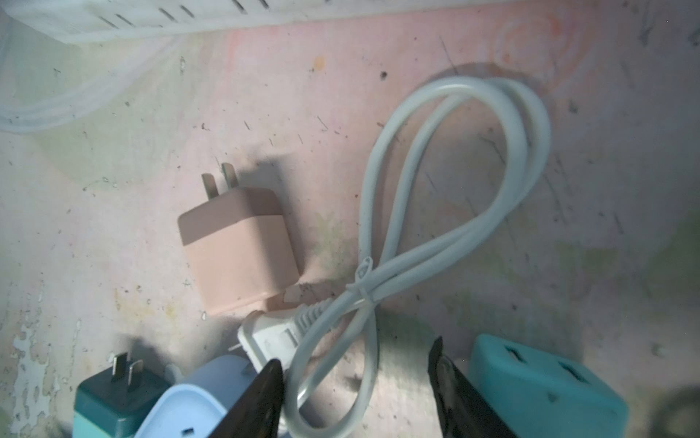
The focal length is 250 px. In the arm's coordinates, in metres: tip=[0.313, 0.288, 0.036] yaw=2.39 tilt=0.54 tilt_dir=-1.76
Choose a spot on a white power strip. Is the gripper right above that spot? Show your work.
White power strip: pixel (71, 20)
Where the gripper would land: (366, 345)
Error right in the picture ~ -0.171 m
Error up in the picture ~ 0.159 m
Picture right, in the arm's axes = (cos(yaw), sin(yaw)) = (cos(2.39), sin(2.39)) = (-0.731, 0.683)
Picture up, in the arm's axes = (-sin(yaw), cos(yaw)) = (-0.683, -0.731)
Move = error right * picture right + error up * picture up = -0.171 * (-0.731, 0.683) + 0.159 * (-0.683, -0.731) = (0.016, -0.233) m
Target = tip + move = (0.313, 0.288) + (0.016, -0.233) = (0.329, 0.055) m
Distance to move = sqrt(0.016**2 + (-0.233)**2) = 0.234 m
Lined up (within 0.02 m)? 0.234 >= 0.02, so no
